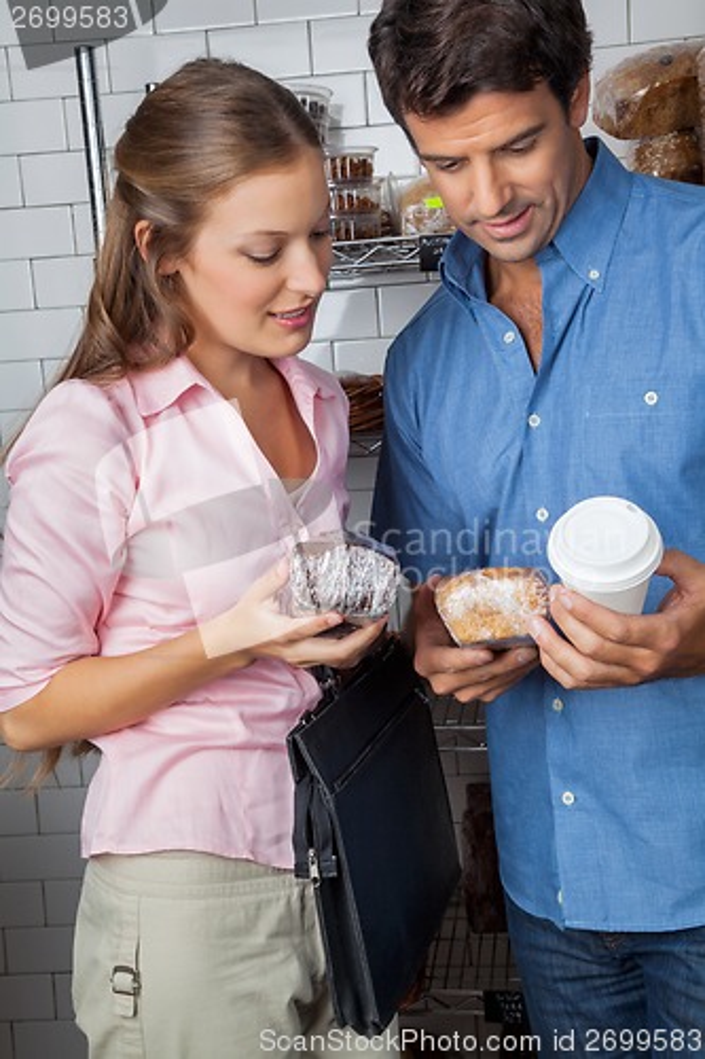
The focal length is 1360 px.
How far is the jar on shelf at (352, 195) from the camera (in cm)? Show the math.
Edge pixels: (330, 199), (381, 196)
Real span: about 9.1 cm
Span in pixels = sqrt((381 - 330)^2 + (199 - 196)^2) = 51 px
Depth = focal length * real span / span in pixels = 1360 * 9.1 / 51 = 242.7 cm
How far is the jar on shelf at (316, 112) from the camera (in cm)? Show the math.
Edge pixels: (288, 84), (326, 143)
Real span: about 13.0 cm
Span in pixels = sqrt((326 - 288)^2 + (143 - 84)^2) = 70 px
Depth = focal length * real span / span in pixels = 1360 * 13.0 / 70 = 252.6 cm
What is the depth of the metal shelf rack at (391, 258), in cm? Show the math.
Edge pixels: (333, 257), (444, 251)
Real span: about 19.8 cm
Span in pixels = sqrt((444 - 333)^2 + (257 - 251)^2) = 111 px
Depth = focal length * real span / span in pixels = 1360 * 19.8 / 111 = 242.6 cm
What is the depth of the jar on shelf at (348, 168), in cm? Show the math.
Edge pixels: (326, 165), (374, 165)
Real span: about 8.7 cm
Span in pixels = 374 - 326 = 48 px
Depth = focal length * real span / span in pixels = 1360 * 8.7 / 48 = 246.5 cm
